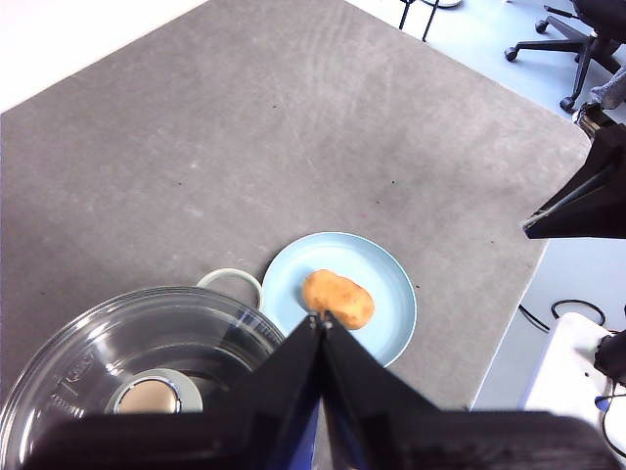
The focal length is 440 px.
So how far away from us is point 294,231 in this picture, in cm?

64

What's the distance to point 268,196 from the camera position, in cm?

67

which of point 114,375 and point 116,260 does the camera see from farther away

point 116,260

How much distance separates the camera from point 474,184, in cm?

73

